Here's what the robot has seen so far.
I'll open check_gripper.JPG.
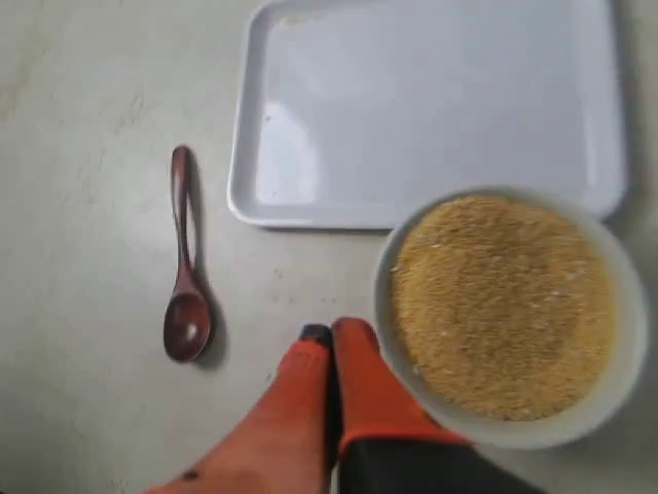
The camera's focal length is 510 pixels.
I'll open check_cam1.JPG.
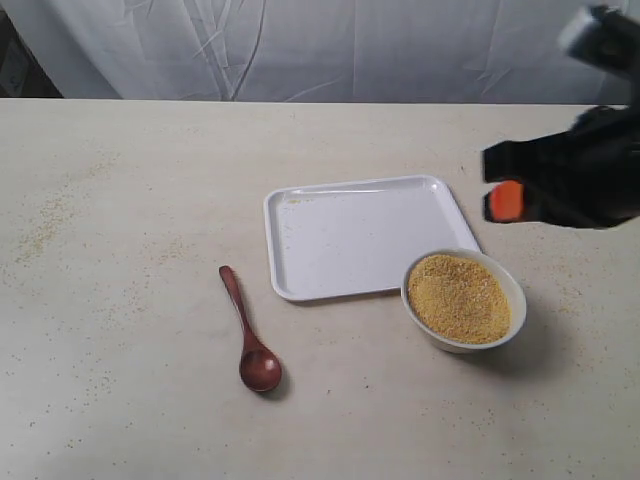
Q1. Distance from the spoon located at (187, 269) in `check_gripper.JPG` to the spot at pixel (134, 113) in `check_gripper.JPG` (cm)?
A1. About 16.1 cm.

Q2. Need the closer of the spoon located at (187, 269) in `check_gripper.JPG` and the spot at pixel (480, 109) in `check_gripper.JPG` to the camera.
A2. The spot at pixel (480, 109) in `check_gripper.JPG`.

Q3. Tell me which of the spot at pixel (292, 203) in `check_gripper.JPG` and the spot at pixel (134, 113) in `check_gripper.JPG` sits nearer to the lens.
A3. The spot at pixel (292, 203) in `check_gripper.JPG`.

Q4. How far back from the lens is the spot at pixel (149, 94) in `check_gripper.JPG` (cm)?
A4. About 44.7 cm.

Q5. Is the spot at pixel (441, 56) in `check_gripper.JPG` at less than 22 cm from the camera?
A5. No.

